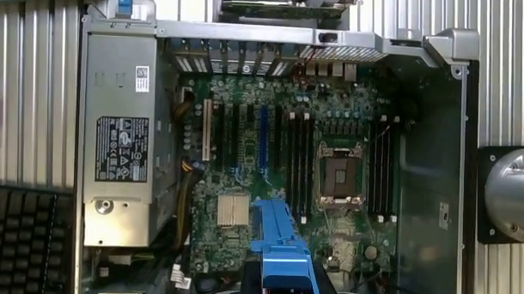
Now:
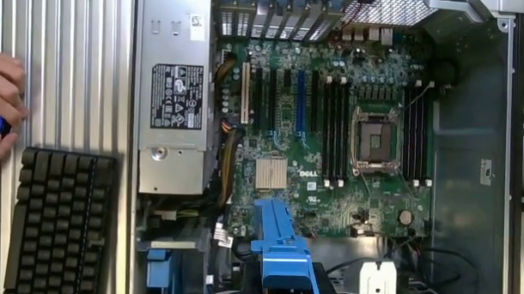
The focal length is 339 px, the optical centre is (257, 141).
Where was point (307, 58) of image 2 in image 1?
[271, 93]
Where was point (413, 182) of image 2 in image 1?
[378, 217]
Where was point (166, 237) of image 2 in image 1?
[117, 285]
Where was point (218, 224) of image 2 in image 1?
[175, 265]
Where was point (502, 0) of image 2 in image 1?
[456, 47]
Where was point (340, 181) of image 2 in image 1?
[303, 217]
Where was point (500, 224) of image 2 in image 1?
[454, 271]
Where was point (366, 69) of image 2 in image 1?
[331, 103]
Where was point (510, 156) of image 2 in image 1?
[463, 205]
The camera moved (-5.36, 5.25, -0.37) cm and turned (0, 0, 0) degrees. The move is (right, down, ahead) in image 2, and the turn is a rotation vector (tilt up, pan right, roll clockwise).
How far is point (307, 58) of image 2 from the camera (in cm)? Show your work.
Same point in image 1: (271, 93)
Lens distortion: small
With the camera's turn undone = (271, 93) rotated by (0, 0, 0) degrees = (271, 93)
Disparity in x = 271 - 307 = -36 px
Pixels from centre = 271 - 257 = 14 px
Depth = (focal length * move right - pixels from centre * move ahead) / disparity = (339 * (-5.36) - 14 * (-0.37)) / (-36) = (-1817.04 - (-5.18)) / (-36) = -1811.86 / (-36) = 50.3 cm
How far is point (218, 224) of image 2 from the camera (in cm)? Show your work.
Same point in image 1: (175, 265)
Lens distortion: small
With the camera's turn undone = (175, 265) rotated by (0, 0, 0) degrees = (175, 265)
Disparity in x = 175 - 218 = -43 px
Pixels from centre = 175 - 257 = -82 px
Depth = (focal length * move right - pixels from centre * move ahead) / disparity = (339 * (-5.36) - (-82) * (-0.37)) / (-43) = (-1817.04 - 30.34) / (-43) = -1847.38 / (-43) = 43.0 cm
